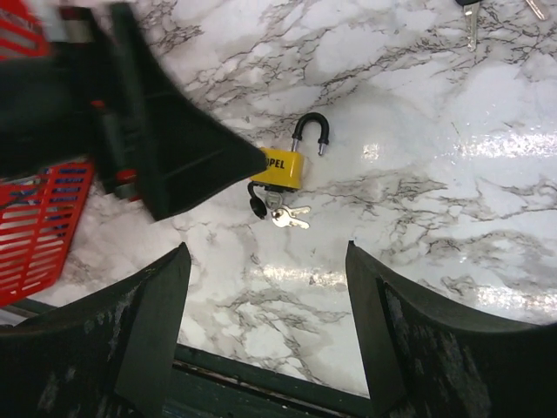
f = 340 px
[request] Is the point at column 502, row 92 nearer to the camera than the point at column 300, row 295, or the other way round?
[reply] the point at column 502, row 92
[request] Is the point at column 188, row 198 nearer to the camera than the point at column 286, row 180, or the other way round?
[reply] the point at column 188, row 198
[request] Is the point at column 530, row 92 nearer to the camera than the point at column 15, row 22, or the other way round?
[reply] the point at column 530, row 92
